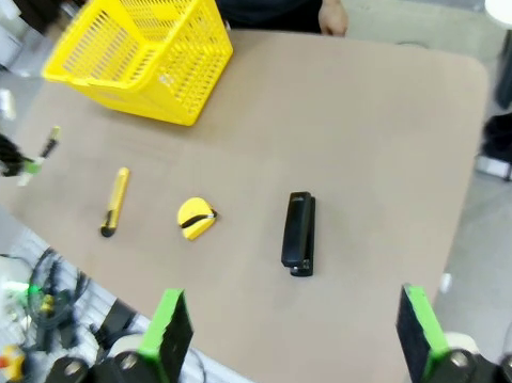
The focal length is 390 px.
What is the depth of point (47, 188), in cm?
82.4
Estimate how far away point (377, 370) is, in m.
0.459
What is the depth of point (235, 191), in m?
0.636
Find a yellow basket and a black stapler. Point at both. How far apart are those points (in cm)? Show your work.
Yellow basket: pixel (169, 46), depth ≈ 55.8 cm
Black stapler: pixel (297, 240), depth ≈ 52.2 cm
Difference across the image ≈ 35.0 cm
Depth difference = 55.8 − 52.2 = 3.6 cm
Distance = √(difference across the image² + depth difference²) = √(35.0² + 3.6²) = 35.2 cm
